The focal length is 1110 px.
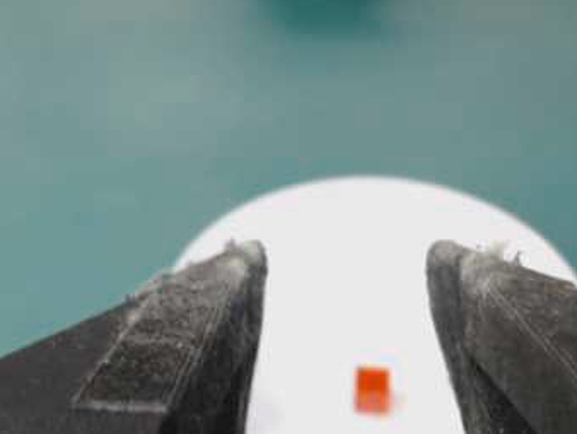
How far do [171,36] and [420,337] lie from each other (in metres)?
0.278

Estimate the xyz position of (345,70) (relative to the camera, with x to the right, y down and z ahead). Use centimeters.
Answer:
(3.2, -8.1, 61.8)

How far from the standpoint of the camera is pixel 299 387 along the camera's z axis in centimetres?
42.9

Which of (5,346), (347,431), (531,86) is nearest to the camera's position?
(347,431)

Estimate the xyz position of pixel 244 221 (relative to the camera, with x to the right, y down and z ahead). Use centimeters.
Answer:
(-1.7, 0.2, 42.5)

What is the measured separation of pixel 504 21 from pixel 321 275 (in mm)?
280

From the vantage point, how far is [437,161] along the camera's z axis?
1.832 feet

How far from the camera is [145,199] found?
0.535 metres

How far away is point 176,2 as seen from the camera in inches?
26.45

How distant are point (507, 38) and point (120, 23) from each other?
22.6cm

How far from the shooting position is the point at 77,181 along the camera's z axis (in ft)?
1.785

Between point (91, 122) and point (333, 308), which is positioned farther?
point (91, 122)

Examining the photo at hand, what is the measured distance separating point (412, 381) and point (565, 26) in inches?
12.10

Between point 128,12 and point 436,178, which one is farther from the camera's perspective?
point 128,12

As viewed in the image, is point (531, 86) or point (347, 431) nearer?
point (347, 431)

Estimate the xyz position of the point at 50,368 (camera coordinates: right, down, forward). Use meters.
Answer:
(-0.021, 0.013, 0.099)

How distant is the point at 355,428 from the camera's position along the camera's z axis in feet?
1.369

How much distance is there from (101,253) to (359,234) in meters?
0.130

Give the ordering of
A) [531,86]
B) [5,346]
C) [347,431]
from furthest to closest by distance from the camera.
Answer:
[531,86] → [5,346] → [347,431]

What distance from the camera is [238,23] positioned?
65.4 cm

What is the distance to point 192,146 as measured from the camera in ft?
1.858

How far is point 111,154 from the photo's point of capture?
1.840ft

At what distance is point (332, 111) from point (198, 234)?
4.59 inches
